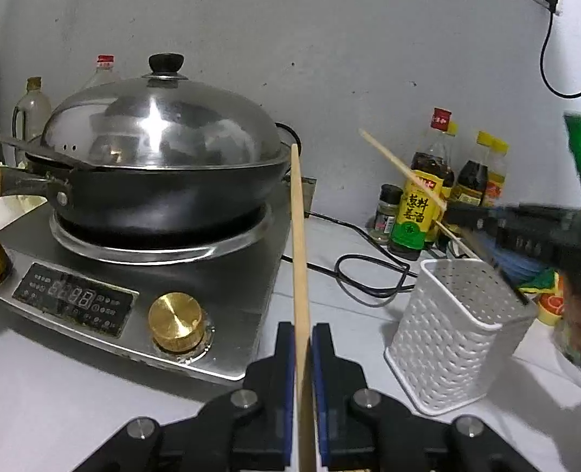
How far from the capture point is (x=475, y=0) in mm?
458

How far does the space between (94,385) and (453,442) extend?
0.957 feet

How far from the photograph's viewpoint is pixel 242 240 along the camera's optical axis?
1.111 feet

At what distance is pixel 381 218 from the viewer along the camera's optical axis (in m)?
0.577

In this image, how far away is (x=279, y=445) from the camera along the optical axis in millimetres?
65

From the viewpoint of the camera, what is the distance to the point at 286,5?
0.506 metres

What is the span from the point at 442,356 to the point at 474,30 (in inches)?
23.90

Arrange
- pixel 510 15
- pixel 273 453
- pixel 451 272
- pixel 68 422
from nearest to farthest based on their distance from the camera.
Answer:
pixel 273 453 → pixel 68 422 → pixel 451 272 → pixel 510 15

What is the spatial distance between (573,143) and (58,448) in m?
0.430

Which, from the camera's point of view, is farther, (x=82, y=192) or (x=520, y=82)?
(x=520, y=82)

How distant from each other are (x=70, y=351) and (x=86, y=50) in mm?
633

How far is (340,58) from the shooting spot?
54.3 cm

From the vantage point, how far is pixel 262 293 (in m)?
0.275

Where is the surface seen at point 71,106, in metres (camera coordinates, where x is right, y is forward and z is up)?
(-0.213, 0.255, 0.128)

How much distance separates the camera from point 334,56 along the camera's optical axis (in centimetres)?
54.3

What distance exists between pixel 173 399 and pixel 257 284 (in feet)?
0.416

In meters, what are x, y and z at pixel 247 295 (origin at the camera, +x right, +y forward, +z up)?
(-0.036, 0.273, -0.049)

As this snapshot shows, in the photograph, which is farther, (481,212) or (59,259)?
(59,259)

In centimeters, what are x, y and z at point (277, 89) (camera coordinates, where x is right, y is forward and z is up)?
(-2.5, 57.6, 27.2)

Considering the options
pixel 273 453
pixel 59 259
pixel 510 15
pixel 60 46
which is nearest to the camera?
pixel 273 453

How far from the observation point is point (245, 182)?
293mm

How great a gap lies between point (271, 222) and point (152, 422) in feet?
1.124

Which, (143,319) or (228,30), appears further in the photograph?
(228,30)
